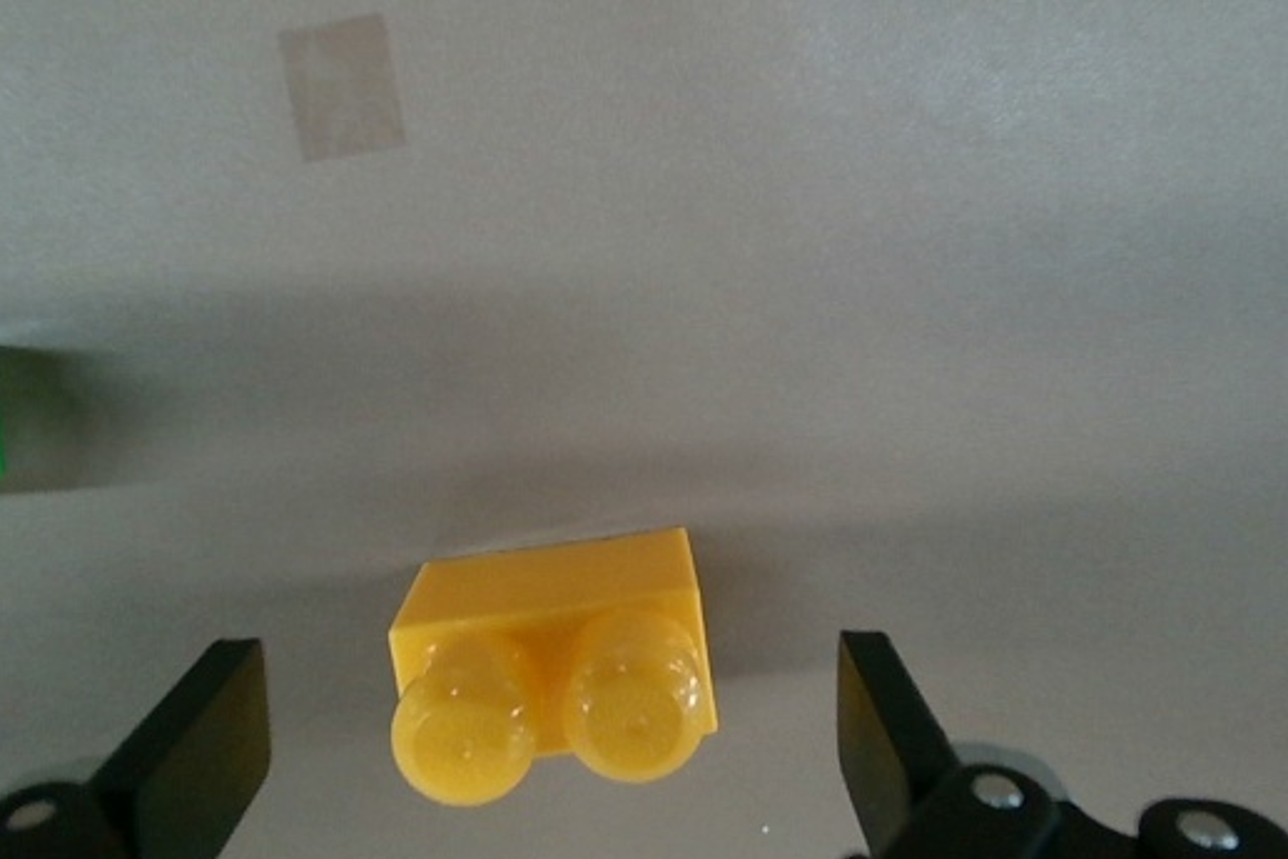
Find the distance between the yellow block and the camera. Answer in centimetres. Format: JSON
Answer: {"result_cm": 19.1}
With the gripper opened to 3.4 cm, will the yellow block fit between the fingers? Format: JSON
Answer: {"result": false}
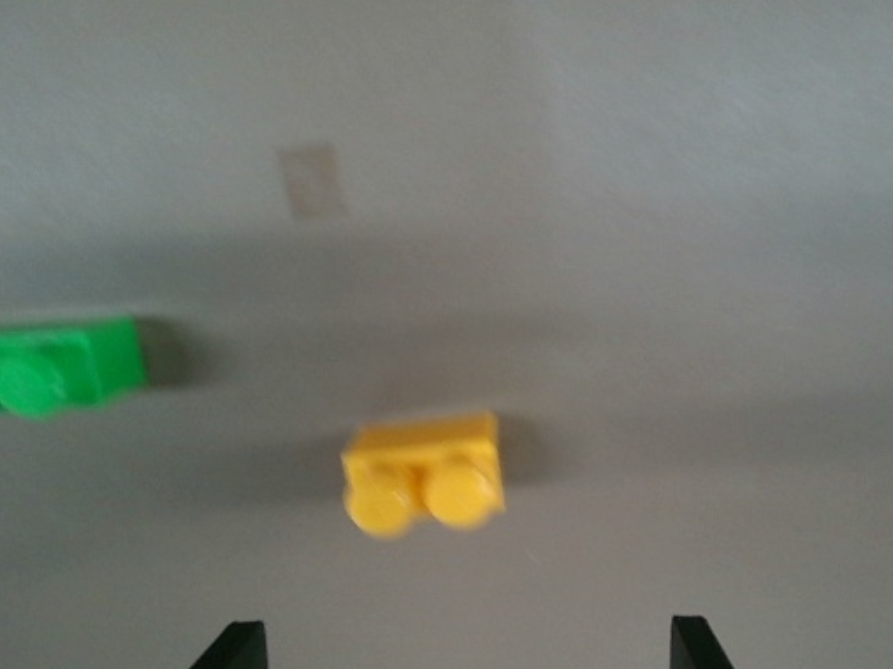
Find the distance between the yellow block and the camera. Answer in centimetres. Format: JSON
Answer: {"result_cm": 28.3}
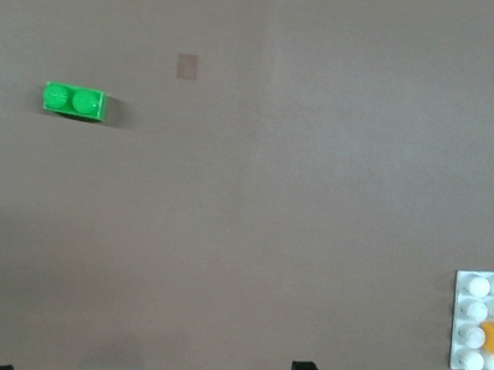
Find the distance between the green two-stud brick and the camera. Answer in centimetres. Format: JSON
Answer: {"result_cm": 50.6}
